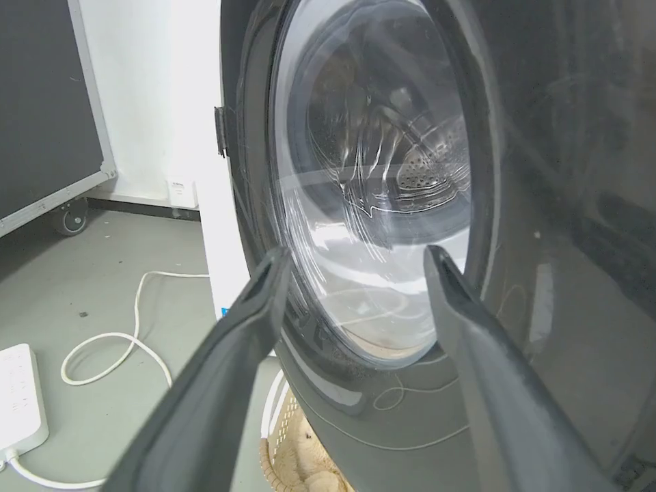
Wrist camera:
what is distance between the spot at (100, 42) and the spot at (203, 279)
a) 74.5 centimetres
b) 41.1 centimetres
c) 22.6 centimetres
a)
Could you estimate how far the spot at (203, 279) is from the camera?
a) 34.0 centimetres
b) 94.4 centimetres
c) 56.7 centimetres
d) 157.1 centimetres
b)
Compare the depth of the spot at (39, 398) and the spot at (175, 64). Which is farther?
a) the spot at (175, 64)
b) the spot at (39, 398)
a)
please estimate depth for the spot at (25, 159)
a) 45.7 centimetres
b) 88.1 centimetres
b)
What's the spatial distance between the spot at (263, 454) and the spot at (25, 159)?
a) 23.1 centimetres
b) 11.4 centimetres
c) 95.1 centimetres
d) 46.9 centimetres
c)
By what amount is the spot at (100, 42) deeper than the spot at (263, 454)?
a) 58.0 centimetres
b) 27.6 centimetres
a)
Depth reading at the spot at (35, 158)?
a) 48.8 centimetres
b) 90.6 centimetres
b)
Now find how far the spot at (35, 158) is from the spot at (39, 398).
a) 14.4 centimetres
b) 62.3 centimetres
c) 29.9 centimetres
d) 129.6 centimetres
b)
